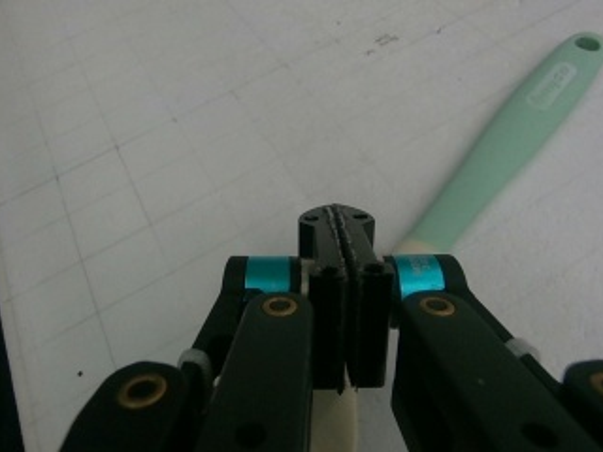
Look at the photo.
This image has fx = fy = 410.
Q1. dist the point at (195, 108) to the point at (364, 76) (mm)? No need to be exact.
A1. 65

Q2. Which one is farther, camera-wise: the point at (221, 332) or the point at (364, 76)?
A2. point at (364, 76)

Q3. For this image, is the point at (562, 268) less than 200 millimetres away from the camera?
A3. yes

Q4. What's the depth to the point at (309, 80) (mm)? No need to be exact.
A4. 156

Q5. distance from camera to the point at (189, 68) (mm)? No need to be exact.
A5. 167

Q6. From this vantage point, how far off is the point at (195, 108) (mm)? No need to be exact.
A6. 155

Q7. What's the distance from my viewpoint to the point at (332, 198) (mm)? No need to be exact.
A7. 129

